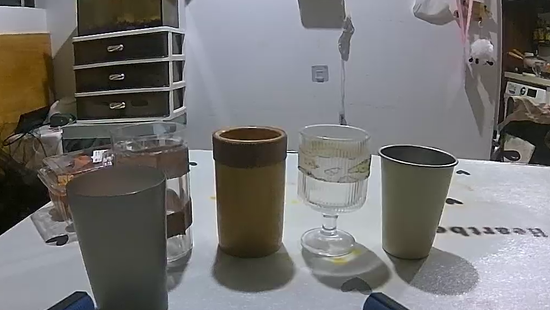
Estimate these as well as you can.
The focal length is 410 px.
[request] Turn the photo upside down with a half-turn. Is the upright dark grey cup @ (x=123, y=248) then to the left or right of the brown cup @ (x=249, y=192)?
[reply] right
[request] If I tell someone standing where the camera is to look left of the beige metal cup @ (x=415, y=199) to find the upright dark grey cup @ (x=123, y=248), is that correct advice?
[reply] yes
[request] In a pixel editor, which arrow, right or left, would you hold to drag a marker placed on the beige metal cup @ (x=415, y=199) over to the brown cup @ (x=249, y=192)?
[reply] left
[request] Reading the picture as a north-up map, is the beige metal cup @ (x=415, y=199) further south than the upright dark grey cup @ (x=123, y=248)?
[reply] no
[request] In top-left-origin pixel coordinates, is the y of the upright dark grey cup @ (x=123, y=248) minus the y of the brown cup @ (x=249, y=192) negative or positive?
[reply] positive
